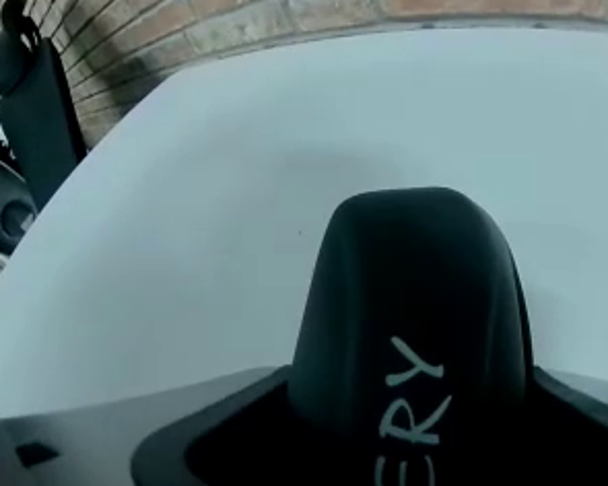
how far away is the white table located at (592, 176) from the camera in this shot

~0.117 m

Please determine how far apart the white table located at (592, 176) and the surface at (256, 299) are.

~0.202 m

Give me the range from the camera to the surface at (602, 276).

~0.095 m

